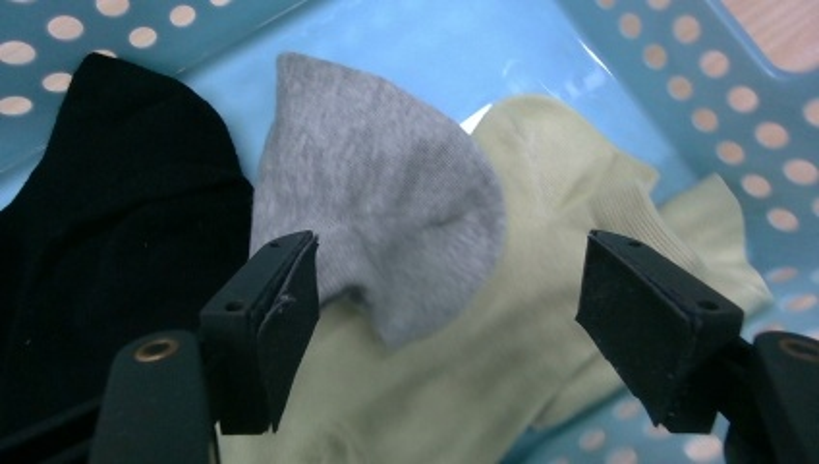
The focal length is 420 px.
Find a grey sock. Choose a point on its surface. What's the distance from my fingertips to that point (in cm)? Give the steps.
Where the fingertips would meet: at (445, 260), depth: about 11.4 cm
Grey sock: at (377, 174), depth: about 12.6 cm
Forward = object depth - fingertip depth = 12.6 - 11.4 = 1.2 cm
Right of the fingertips: about -1.9 cm
Down from the fingertips: about -2.5 cm
Straight-line distance = sqrt(forward^2 + right^2 + down^2) = sqrt(1.2^2 + (-1.9)^2 + (-2.5)^2) = 3.4 cm
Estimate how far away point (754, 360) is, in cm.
6.1
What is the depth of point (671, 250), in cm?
13.4
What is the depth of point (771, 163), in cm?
14.2
